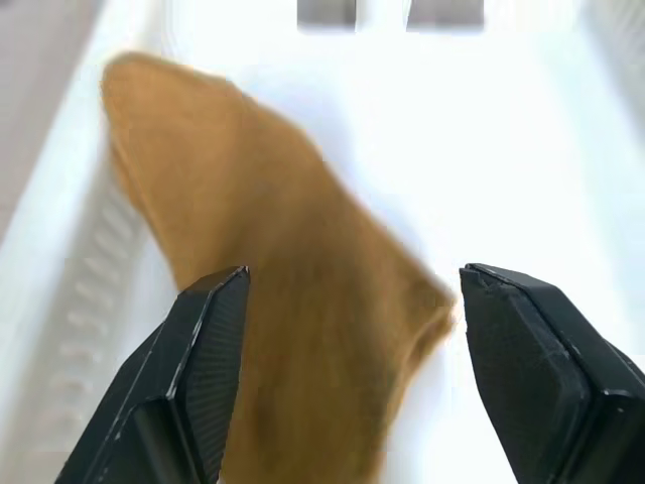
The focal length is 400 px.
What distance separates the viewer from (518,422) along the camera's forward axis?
0.227 ft

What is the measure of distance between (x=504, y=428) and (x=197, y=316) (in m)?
0.060

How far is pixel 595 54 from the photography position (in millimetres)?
215

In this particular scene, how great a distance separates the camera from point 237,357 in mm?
86

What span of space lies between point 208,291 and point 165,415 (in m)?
0.025

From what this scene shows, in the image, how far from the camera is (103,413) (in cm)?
5.8

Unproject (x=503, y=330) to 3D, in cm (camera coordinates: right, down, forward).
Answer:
(3.6, 1.7, 7.5)

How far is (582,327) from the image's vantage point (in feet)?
0.217

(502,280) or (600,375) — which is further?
(502,280)

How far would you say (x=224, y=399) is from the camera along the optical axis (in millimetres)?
75

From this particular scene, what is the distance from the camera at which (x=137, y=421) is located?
57 millimetres

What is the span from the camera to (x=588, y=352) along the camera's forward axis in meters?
0.062

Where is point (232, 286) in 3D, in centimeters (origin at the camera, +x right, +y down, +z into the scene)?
(-1.8, 1.0, 8.6)

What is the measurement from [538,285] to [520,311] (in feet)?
0.033

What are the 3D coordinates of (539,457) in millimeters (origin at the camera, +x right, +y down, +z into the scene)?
(37, 35, 64)

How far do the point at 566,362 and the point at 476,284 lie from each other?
0.030 meters

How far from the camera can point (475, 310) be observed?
89 millimetres
